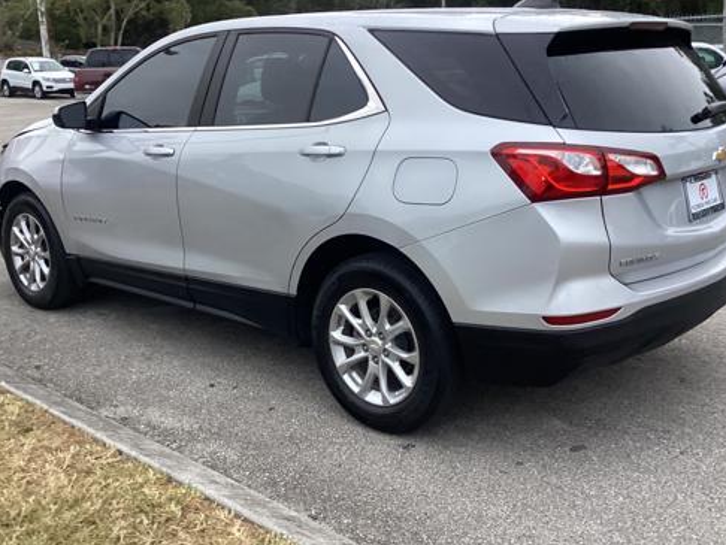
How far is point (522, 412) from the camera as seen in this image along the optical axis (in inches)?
165

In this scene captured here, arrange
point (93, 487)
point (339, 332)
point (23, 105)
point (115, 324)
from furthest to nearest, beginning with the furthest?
point (23, 105), point (115, 324), point (339, 332), point (93, 487)

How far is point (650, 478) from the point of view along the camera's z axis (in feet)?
11.6

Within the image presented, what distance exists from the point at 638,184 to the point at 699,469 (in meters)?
1.17

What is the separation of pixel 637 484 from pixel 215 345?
2.56 metres

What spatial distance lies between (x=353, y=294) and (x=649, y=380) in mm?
1632

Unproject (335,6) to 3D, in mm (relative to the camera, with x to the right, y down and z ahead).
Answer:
(-2175, -20891, 70826)

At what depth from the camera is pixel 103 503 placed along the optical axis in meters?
3.15

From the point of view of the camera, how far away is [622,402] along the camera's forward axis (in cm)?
426

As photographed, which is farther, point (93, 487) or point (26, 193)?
point (26, 193)

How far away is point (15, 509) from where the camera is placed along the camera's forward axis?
3.13 metres

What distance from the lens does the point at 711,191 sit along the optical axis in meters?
3.84

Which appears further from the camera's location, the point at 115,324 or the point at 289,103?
the point at 115,324

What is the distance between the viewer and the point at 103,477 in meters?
3.34

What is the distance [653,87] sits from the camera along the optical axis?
372 centimetres

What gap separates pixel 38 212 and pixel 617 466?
12.4 ft

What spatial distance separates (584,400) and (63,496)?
7.78ft

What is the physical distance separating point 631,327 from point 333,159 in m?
1.41

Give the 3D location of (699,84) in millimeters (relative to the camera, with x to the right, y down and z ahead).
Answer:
(1497, -837, 4022)

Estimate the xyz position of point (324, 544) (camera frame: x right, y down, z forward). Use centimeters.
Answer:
(-12, 88, 295)

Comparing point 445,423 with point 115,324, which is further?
point 115,324

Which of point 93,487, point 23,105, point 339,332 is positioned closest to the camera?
point 93,487

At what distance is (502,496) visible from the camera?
3446 millimetres
